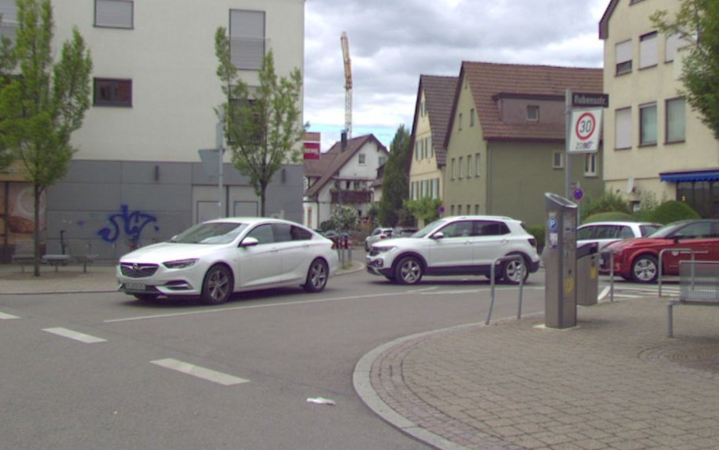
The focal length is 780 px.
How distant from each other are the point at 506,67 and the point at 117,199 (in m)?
26.5

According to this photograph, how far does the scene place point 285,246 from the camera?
573 inches

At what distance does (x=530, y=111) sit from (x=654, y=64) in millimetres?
12470

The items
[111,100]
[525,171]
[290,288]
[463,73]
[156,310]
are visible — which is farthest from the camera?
[463,73]

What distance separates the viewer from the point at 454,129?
158 feet

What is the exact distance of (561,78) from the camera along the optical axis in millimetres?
46383

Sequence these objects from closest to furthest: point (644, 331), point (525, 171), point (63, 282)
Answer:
1. point (644, 331)
2. point (63, 282)
3. point (525, 171)

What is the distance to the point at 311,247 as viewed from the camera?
15191 mm

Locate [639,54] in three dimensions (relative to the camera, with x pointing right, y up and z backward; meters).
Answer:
(11.77, 6.92, -32.10)

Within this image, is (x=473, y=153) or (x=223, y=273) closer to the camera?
(x=223, y=273)

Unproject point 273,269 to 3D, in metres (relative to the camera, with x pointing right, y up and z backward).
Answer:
(-1.54, -0.77, -14.11)

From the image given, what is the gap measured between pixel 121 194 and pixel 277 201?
5.58 m

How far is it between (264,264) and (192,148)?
15.8 m

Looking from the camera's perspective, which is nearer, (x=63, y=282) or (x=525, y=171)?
(x=63, y=282)

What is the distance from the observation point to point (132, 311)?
41.1 feet

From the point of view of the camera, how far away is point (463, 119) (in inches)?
1824

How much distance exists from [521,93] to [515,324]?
35.6 metres

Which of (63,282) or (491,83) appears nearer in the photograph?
(63,282)

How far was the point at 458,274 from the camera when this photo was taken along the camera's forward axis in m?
17.7

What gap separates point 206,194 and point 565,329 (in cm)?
2077

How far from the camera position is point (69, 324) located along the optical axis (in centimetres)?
1095

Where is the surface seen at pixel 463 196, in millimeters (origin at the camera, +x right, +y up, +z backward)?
(6265, 1631, -46350)

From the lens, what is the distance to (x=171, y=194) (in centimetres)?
2848
